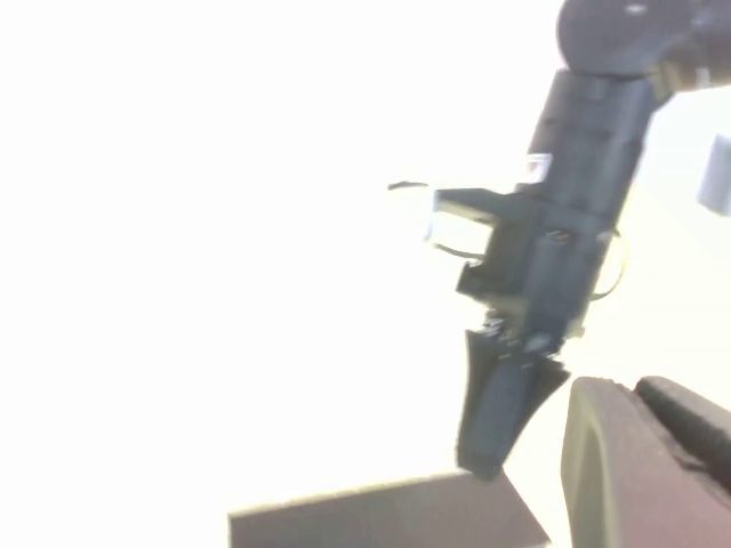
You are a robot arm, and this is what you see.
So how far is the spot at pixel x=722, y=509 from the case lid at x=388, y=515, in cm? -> about 36.0 centimetres
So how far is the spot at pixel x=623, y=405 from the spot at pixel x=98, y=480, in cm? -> about 43.6 centimetres
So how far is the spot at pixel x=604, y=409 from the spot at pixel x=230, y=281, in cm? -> about 61.8 centimetres
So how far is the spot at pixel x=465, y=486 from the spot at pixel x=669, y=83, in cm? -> about 26.5 centimetres
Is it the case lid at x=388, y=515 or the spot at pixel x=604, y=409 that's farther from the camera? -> the case lid at x=388, y=515
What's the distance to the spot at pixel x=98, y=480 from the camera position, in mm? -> about 462 millimetres
